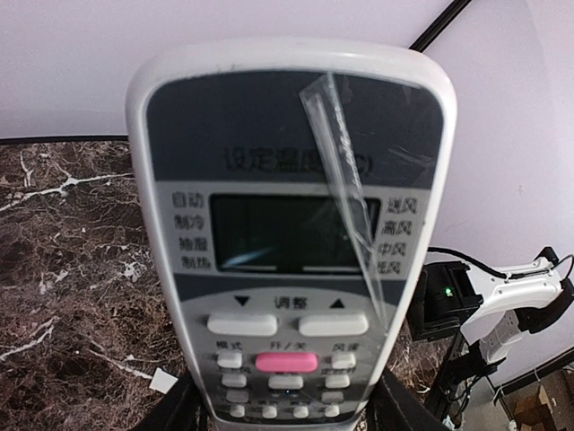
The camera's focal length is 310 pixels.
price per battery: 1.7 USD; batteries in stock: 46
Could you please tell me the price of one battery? 1.7 USD
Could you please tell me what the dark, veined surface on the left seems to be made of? Marble or a marble-like stone
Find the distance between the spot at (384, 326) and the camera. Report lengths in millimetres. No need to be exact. 63
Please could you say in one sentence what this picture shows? It shows a close-up of a white and grey remote control in front of a dark veined surface, with part of a white and black robotic arm on the right.
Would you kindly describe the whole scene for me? A white and grey remote control with Chinese labels, a blank display and a pink button is held upright close to the camera, with a strip of clear film peeling across its front. Behind it is a dark brown surface with white veins, next to a plain pale area. On the right, a white and black robotic arm with a cable is partly visible.
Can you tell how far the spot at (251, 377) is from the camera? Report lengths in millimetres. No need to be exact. 73
